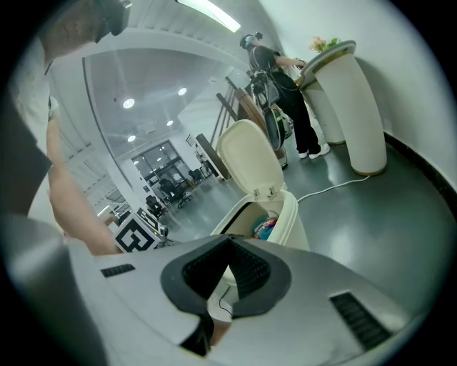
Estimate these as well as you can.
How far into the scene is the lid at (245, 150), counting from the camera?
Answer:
Roughly 32.1 centimetres.
